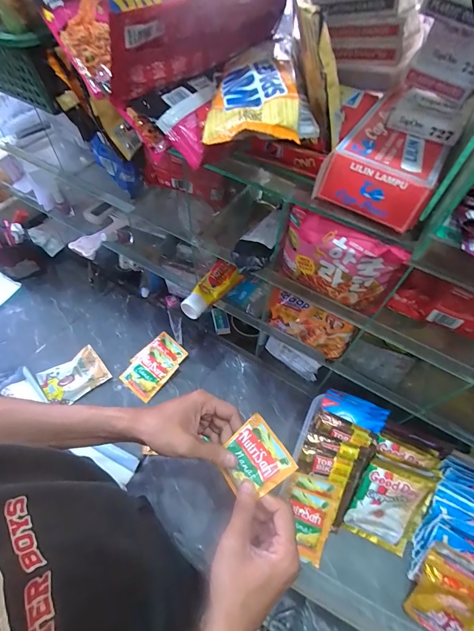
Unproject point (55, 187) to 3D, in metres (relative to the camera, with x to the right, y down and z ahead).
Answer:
(-0.353, -0.249, 0.600)

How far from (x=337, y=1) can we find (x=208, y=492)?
63.5 centimetres

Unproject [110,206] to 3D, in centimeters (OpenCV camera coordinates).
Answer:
(-25.5, -22.1, 62.5)

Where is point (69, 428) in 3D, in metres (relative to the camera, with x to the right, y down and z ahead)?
(-0.200, 0.134, 0.368)

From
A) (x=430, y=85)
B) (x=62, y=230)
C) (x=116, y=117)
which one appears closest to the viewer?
(x=430, y=85)

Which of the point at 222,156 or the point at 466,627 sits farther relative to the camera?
the point at 466,627

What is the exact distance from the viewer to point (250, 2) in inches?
11.82

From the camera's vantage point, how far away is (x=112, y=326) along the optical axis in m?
0.642

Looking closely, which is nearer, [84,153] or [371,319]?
[371,319]

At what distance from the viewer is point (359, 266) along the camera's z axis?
1.008 feet

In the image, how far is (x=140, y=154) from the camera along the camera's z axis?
1.423 ft

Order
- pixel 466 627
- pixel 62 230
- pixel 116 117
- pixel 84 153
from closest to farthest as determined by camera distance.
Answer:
1. pixel 116 117
2. pixel 466 627
3. pixel 84 153
4. pixel 62 230

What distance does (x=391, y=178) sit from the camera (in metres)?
0.258

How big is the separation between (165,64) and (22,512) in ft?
1.366

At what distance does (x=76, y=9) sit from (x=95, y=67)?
1.88 inches

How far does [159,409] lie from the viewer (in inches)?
14.73

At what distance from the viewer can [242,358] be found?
2.024 ft

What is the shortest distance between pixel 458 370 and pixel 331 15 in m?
0.399

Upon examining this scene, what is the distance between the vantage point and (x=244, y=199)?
0.514 metres

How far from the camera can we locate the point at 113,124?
0.345 meters

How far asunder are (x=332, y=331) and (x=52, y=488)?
0.363 metres

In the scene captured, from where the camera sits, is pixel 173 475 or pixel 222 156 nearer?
pixel 222 156

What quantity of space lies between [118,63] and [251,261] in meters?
0.223
